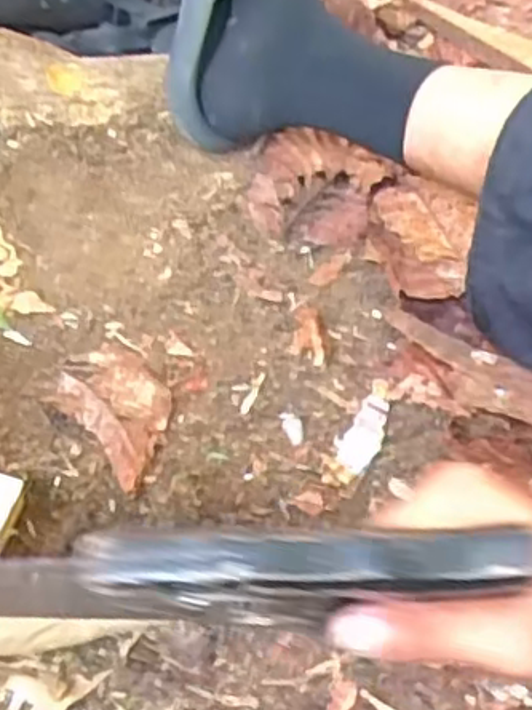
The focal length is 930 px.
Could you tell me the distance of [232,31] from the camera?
788 millimetres

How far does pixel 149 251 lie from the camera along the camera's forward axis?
0.72 m

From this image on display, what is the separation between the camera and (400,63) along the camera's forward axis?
0.74 meters

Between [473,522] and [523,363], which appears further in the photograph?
[523,363]

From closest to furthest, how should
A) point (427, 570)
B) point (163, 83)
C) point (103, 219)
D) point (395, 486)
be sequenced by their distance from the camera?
1. point (427, 570)
2. point (395, 486)
3. point (103, 219)
4. point (163, 83)

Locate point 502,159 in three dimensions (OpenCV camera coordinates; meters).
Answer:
(0.163, -0.135, 0.630)

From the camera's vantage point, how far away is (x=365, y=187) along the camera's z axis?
811mm

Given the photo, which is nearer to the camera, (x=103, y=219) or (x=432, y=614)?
(x=432, y=614)

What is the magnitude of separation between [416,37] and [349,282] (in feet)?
1.37

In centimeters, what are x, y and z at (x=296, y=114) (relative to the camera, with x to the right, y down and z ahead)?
(2.5, -19.7, 75.3)

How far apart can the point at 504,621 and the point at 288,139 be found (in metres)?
0.55

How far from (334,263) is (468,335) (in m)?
0.13

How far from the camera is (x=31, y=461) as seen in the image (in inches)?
22.79

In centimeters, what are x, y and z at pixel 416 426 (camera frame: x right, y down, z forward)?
(10.3, 4.8, 63.8)

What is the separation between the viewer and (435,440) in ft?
2.07

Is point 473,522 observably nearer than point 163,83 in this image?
Yes

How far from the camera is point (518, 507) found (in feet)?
1.21

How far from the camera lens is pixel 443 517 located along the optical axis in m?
0.38

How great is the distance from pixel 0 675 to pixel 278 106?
0.47 meters

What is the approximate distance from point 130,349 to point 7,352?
0.267ft

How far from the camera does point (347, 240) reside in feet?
2.55

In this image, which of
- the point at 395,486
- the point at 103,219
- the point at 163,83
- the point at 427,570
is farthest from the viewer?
the point at 163,83

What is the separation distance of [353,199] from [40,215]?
10.62 inches
